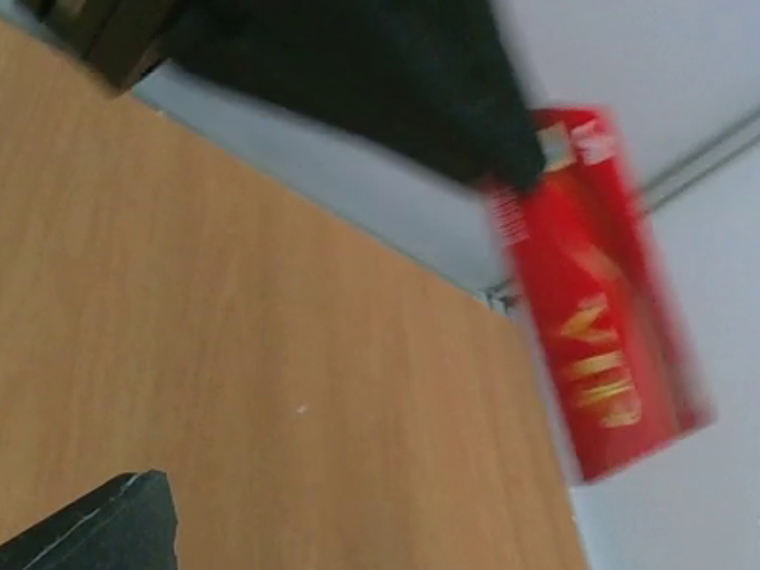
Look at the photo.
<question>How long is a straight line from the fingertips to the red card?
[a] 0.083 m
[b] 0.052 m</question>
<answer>a</answer>
